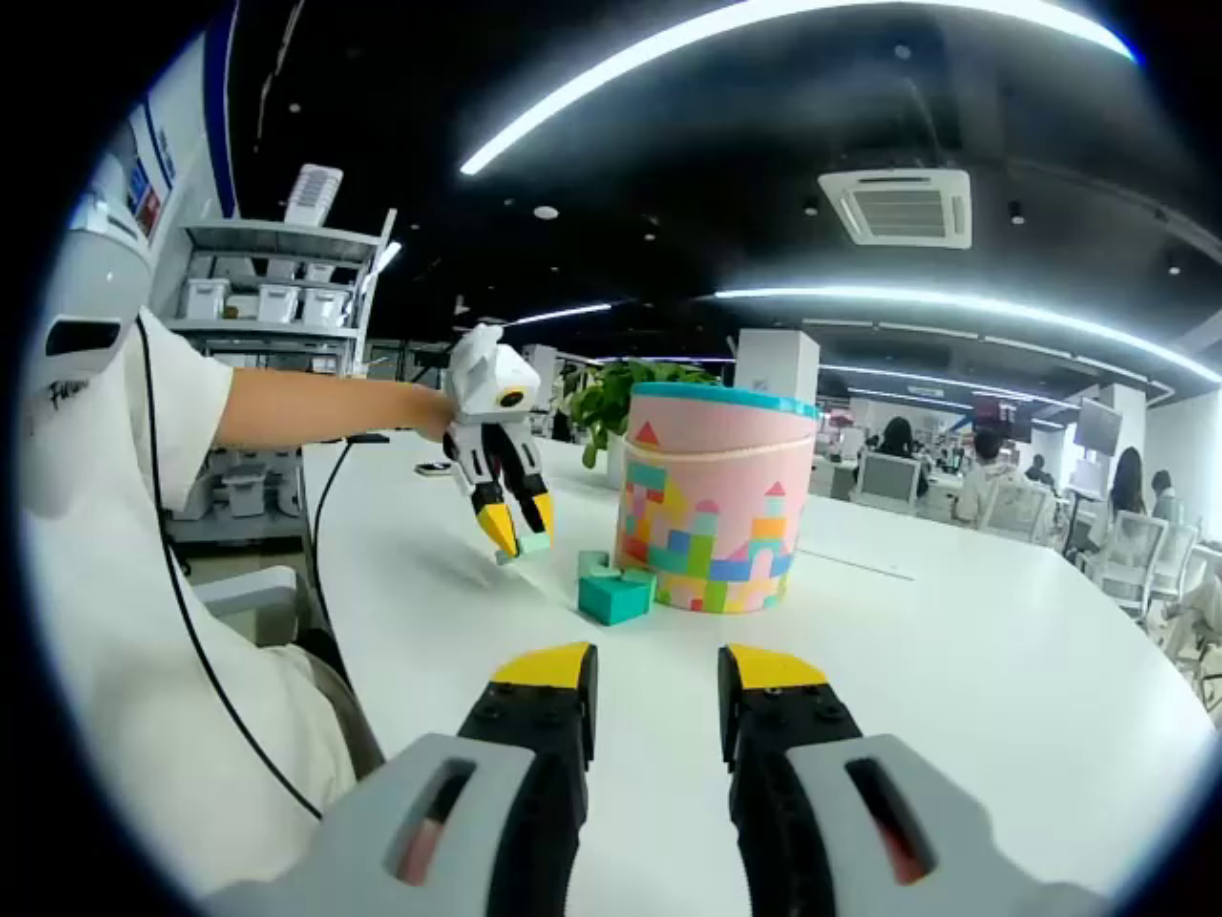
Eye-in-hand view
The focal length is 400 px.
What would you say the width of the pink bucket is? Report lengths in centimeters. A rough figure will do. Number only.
17
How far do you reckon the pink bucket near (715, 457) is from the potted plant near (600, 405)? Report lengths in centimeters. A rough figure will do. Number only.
53
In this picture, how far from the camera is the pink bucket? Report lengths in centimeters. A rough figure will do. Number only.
33
